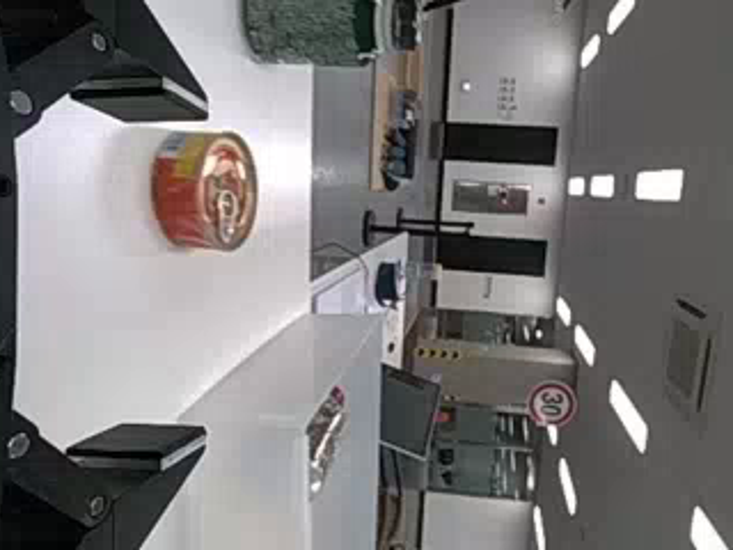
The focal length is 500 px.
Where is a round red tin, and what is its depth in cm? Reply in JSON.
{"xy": [200, 193], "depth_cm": 28.3}
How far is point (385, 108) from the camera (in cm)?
468.9
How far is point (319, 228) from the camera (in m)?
3.498
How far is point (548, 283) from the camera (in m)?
8.688
